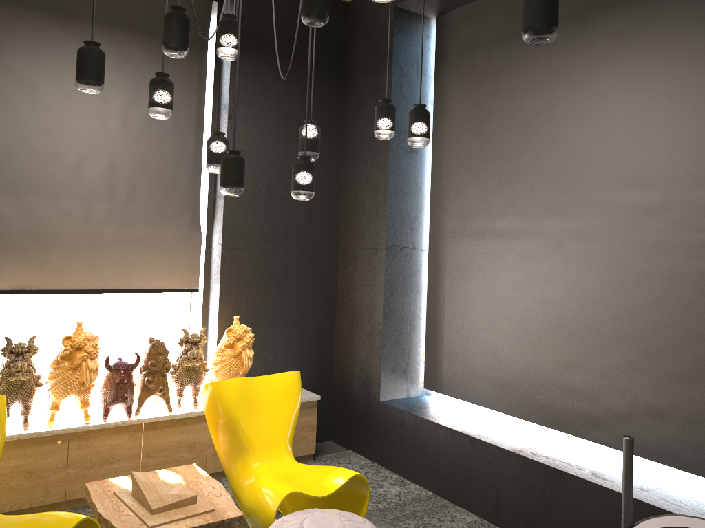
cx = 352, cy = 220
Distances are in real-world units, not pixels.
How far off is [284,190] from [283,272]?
0.69 metres

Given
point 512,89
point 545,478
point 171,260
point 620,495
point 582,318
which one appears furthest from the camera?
point 171,260

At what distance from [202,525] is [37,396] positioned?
2022mm

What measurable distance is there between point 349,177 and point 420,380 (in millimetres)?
1840

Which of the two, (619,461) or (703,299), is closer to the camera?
(703,299)

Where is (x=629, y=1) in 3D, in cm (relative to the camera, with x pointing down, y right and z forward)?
(-134, 170, 373)

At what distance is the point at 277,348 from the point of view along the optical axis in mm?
5081

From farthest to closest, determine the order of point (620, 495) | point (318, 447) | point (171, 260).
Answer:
point (318, 447) → point (171, 260) → point (620, 495)

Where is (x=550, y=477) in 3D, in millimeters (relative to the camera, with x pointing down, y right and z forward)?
(1484, 1139, 3505)

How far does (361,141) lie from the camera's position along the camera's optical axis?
5249 mm

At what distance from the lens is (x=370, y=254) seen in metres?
5.05

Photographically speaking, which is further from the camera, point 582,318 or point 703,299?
point 582,318

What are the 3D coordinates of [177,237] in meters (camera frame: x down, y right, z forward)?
(0.14, -1.39, 4.82)

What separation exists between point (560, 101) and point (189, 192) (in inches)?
113

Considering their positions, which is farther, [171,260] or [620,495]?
[171,260]

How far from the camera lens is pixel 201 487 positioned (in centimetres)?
348

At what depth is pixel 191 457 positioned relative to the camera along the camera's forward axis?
4.24 metres

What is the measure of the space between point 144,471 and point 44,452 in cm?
65

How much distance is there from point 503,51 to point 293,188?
226 centimetres

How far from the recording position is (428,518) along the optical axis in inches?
153

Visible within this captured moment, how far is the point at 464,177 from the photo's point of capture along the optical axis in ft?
15.8

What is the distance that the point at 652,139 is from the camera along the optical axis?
11.7 feet

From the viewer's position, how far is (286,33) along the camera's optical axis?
5163 millimetres
